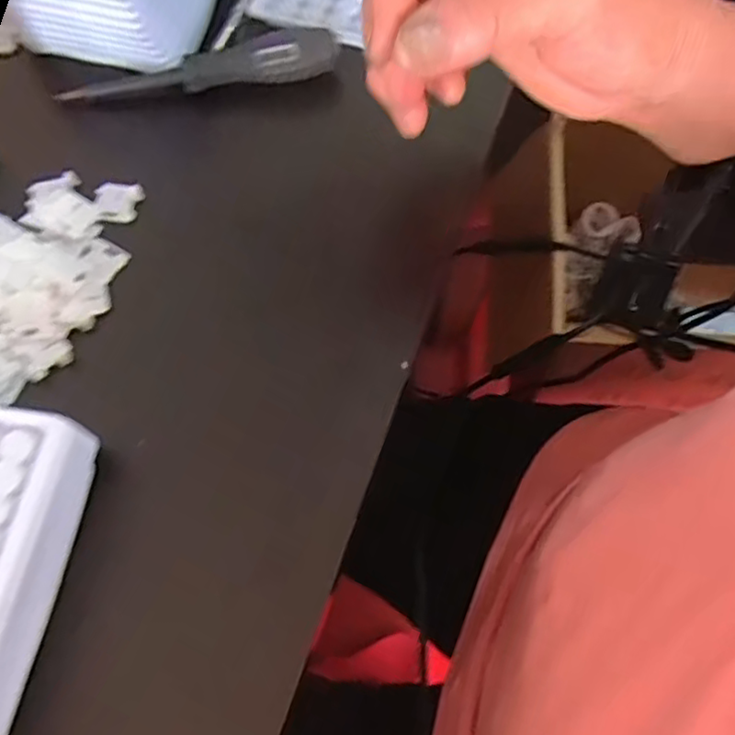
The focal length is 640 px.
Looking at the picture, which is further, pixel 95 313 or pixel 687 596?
pixel 95 313

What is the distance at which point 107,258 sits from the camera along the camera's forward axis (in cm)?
29.8

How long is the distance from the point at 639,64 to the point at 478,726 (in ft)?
0.974

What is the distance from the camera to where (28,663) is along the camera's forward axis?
0.228 meters

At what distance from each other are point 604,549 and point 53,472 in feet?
0.700

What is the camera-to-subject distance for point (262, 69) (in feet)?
1.059

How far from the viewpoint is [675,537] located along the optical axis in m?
0.224

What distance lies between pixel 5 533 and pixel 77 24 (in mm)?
251

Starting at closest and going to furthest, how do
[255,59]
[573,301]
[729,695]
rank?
[729,695] < [255,59] < [573,301]

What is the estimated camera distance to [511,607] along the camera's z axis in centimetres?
33.0

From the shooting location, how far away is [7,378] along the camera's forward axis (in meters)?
0.270

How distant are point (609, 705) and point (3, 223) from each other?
325 millimetres

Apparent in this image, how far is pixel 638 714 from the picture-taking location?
0.685 ft

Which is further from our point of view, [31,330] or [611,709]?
[31,330]

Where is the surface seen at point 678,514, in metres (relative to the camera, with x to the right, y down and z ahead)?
(0.110, 0.052, 0.228)

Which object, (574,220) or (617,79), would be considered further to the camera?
(574,220)

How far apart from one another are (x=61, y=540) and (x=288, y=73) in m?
0.241

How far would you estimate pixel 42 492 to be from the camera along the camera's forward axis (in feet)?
0.758

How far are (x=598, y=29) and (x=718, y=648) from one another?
0.195m

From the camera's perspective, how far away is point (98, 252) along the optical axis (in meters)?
0.299

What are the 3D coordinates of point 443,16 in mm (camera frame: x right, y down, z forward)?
(24, -111, 204)

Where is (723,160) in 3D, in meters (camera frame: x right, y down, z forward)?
(0.157, -0.091, 0.284)

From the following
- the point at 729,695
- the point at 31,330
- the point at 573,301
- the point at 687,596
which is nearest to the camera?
the point at 729,695
